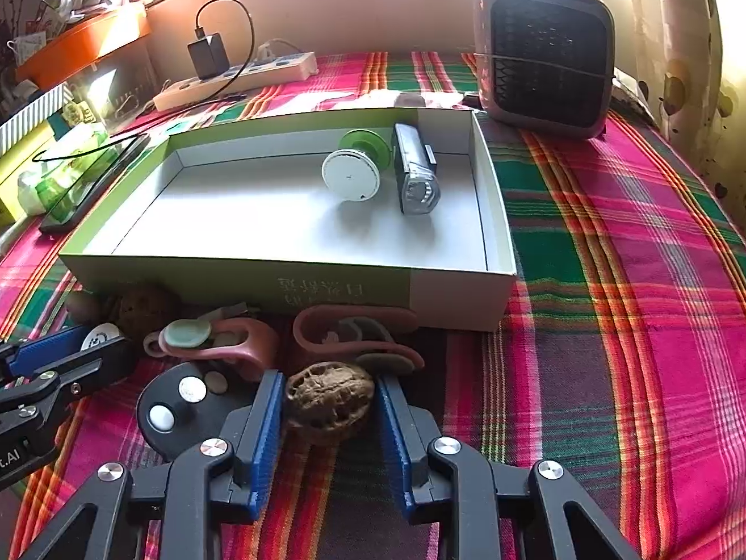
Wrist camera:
How much is the width of the bumpy walnut (cm)?

2.7 cm

How far from the small flashlight at pixel (416, 179) is the bumpy walnut at pixel (329, 400) (cm)?

11.6 cm

How far from the camera would you say the green spool is (cm)?

17.5 cm

